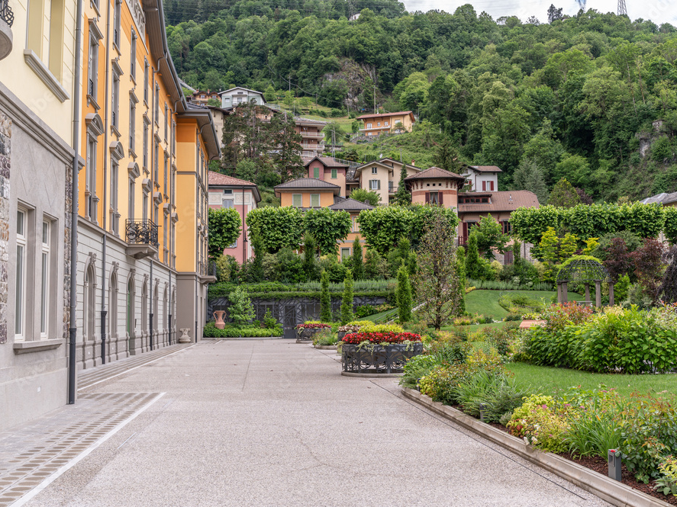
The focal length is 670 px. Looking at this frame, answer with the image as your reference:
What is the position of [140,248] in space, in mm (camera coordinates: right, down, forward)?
(-7720, -207, 26303)

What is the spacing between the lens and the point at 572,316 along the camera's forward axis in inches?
631

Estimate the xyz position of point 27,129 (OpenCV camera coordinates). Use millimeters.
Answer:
(-4503, -1792, 9826)

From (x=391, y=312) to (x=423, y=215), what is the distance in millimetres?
13790

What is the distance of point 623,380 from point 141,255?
20566 mm

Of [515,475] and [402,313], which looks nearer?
[515,475]

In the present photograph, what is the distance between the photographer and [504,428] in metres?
8.61

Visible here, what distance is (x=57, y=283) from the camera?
1134 cm

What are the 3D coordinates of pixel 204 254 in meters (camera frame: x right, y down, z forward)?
(-9.94, 0.06, 50.27)

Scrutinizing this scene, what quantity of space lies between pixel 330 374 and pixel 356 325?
4675mm

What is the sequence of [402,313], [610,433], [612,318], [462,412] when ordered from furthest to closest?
[402,313]
[612,318]
[462,412]
[610,433]

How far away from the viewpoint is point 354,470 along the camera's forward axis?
673cm

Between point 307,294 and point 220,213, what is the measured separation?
12278mm

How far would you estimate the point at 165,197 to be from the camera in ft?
117

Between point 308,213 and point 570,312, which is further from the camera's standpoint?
point 308,213

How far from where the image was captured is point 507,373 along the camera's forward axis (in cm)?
1280

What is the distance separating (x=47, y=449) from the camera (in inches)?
303

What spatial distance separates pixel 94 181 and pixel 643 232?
51.7 metres

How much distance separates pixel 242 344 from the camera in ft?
124

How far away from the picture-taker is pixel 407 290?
1672 inches

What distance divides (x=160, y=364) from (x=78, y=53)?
12.1m

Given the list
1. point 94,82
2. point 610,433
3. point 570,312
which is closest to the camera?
point 610,433
